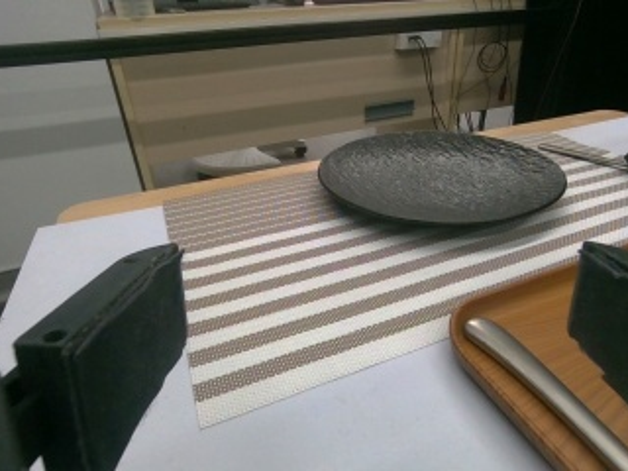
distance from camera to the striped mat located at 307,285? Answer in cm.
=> 26.6 centimetres
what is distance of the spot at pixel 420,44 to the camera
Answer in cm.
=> 145.8 centimetres
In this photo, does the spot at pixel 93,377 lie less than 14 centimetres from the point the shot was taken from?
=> yes
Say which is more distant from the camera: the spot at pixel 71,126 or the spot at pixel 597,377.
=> the spot at pixel 71,126
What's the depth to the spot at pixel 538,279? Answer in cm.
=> 23.9 centimetres
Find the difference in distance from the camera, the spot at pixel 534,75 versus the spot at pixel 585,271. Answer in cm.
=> 128.8 centimetres
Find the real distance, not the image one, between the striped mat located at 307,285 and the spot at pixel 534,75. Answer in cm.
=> 144.1 centimetres
